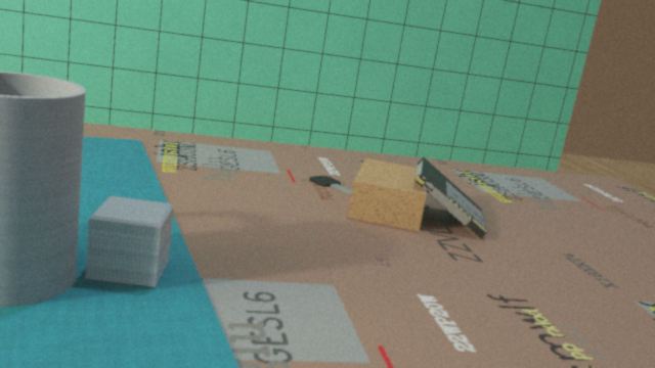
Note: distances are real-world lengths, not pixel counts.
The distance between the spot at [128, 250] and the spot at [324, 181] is 28.1 cm.
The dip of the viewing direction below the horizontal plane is 16 deg.
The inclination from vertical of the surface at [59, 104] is 0 deg.
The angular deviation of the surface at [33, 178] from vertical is 0 deg.
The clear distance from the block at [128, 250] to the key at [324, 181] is 22.9 cm.
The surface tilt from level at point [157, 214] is 1 deg.
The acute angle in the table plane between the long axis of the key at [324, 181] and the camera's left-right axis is 49 deg.
